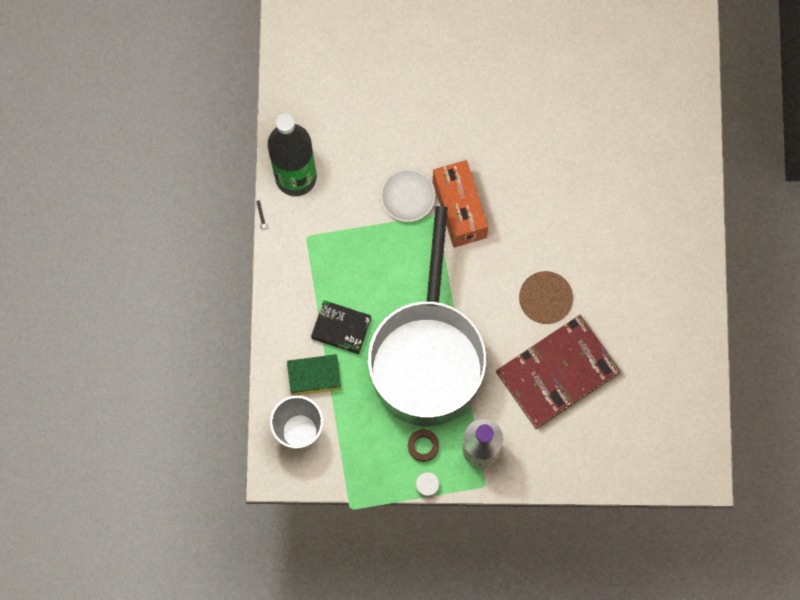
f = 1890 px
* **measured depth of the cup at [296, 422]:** 3.31 m
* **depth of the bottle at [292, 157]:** 3.22 m
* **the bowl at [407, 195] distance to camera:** 3.41 m
